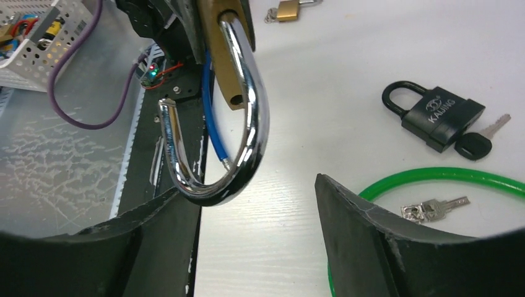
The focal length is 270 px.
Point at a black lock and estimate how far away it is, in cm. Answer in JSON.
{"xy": [443, 114], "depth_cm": 25.4}
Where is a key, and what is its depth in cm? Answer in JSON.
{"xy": [427, 211], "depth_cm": 24.4}
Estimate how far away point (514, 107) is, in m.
0.263
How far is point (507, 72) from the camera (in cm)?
27.9
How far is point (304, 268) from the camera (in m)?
0.258
